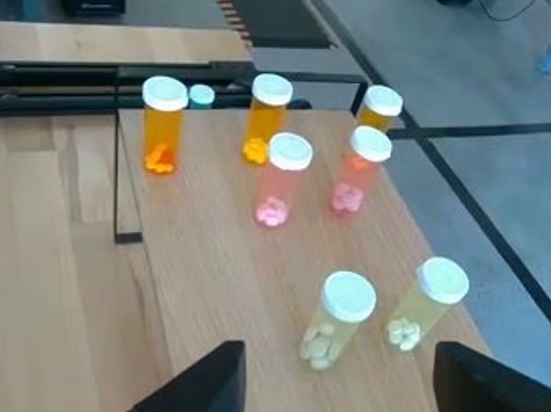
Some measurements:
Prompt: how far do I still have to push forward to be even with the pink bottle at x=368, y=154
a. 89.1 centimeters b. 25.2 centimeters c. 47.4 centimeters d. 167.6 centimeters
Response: b

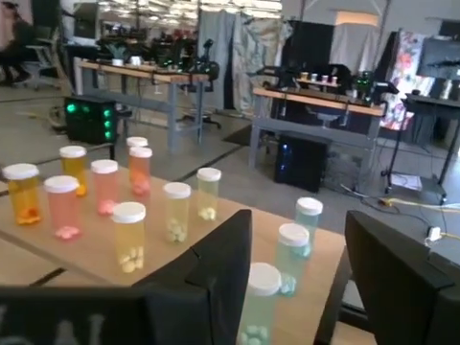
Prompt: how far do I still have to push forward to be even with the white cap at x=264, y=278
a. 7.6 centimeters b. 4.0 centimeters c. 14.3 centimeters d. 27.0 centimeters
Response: a

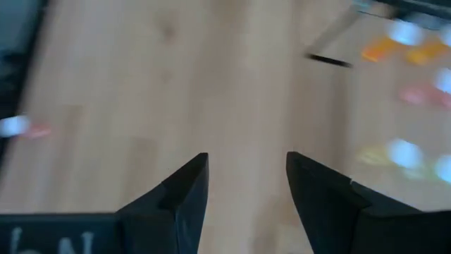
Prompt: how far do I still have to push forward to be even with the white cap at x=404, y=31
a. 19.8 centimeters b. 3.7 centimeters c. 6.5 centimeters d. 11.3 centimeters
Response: a

